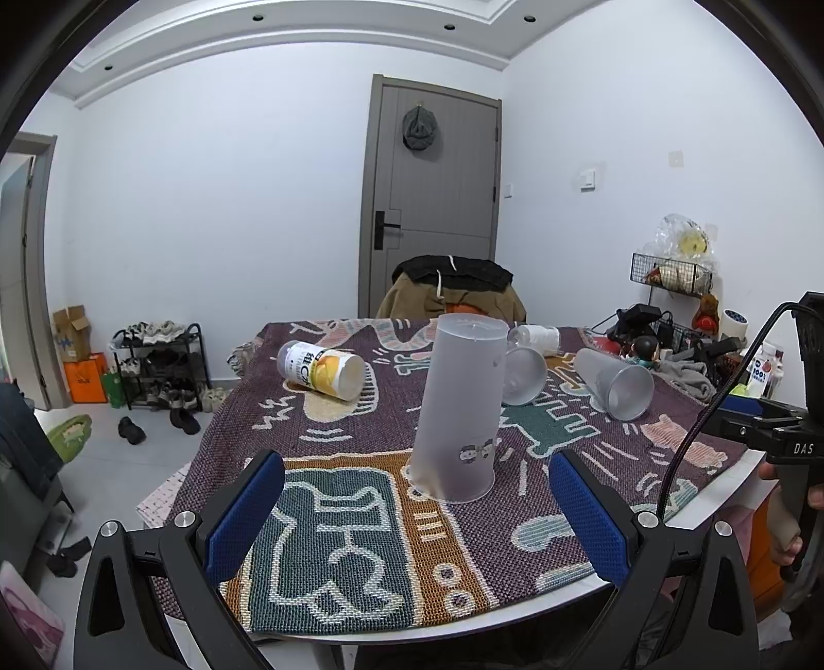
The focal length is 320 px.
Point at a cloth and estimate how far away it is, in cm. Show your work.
Pixel: (407, 299)
Endpoints: (386, 295), (520, 300)
Apparent size = sqrt((520 - 386)**2 + (300 - 295)**2) = 134 px
True size ~ 55.8 cm
Depth = focal length * true size / apparent size = 320 * 55.8 / 134 = 133.3 cm
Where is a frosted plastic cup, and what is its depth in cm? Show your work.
Pixel: (453, 452)
Endpoints: (421, 404), (500, 412)
Apparent size = sqrt((500 - 421)**2 + (412 - 404)**2) = 79 px
True size ~ 6.5 cm
Depth = focal length * true size / apparent size = 320 * 6.5 / 79 = 26.3 cm
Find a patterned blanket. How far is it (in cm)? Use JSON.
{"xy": [353, 552], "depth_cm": 20.0}
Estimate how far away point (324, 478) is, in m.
0.276
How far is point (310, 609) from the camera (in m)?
0.148
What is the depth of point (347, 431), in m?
0.354
